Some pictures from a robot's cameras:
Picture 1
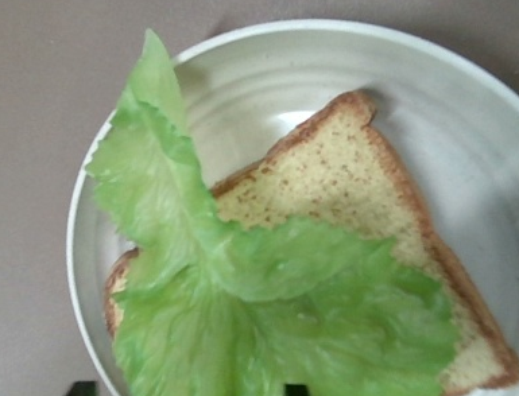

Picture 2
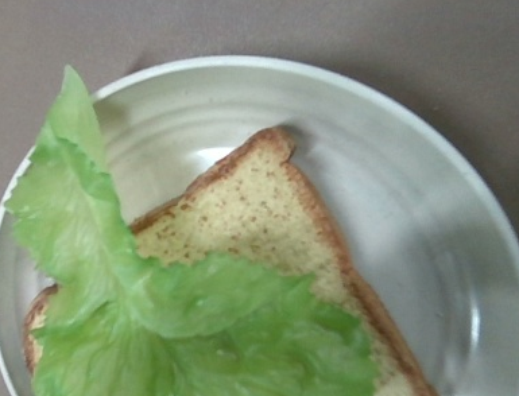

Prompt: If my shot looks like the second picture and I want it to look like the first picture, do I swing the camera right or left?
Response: left

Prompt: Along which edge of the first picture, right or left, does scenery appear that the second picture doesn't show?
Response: left

